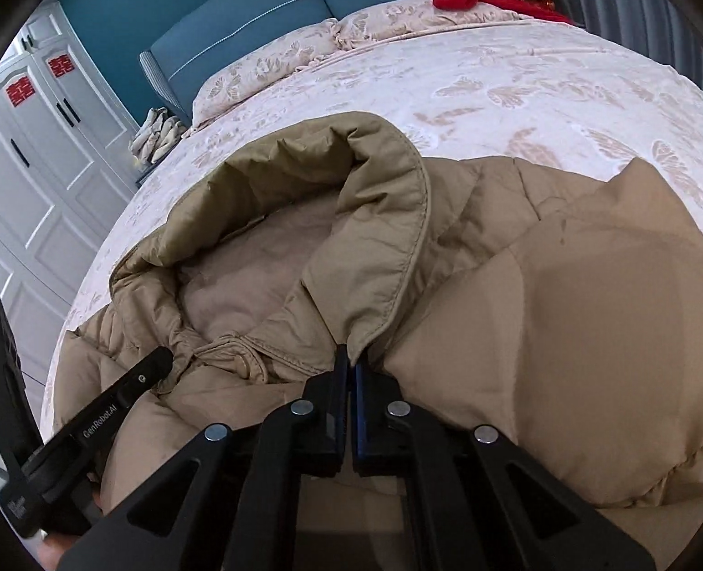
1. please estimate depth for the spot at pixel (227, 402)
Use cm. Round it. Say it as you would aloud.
eleven centimetres
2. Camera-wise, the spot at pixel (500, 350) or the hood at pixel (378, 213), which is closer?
the spot at pixel (500, 350)
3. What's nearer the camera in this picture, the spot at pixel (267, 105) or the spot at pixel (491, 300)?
the spot at pixel (491, 300)
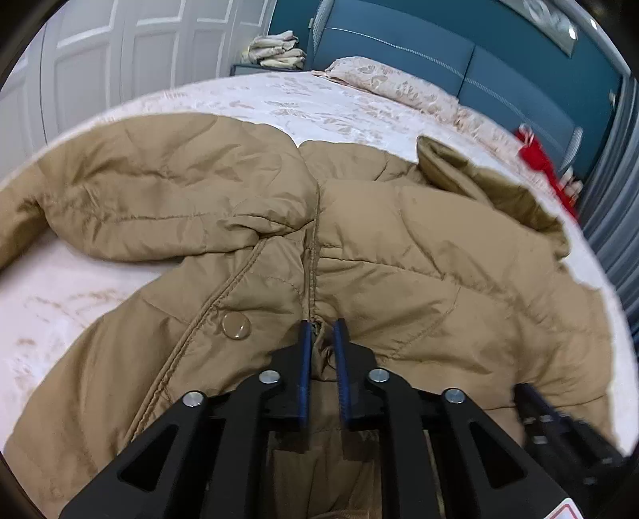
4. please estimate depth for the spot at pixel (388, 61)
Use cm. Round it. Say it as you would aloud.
one hundred centimetres
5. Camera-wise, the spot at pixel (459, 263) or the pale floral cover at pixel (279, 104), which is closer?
the spot at pixel (459, 263)
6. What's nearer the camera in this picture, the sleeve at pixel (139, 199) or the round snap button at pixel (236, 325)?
the round snap button
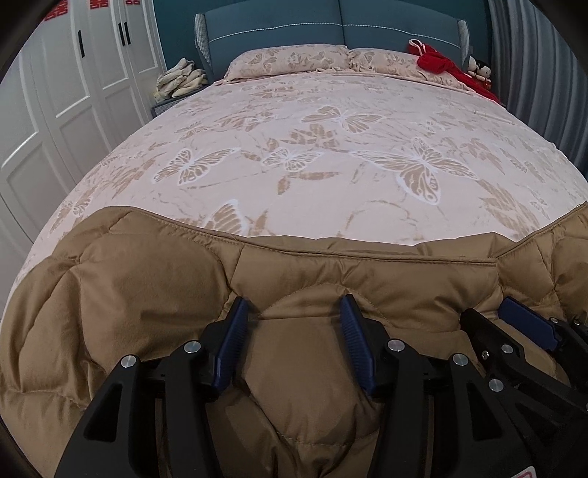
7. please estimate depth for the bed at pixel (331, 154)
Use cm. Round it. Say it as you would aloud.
twenty-six centimetres
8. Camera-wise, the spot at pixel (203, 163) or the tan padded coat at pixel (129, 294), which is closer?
the tan padded coat at pixel (129, 294)
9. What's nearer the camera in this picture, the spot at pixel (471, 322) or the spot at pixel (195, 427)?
the spot at pixel (195, 427)
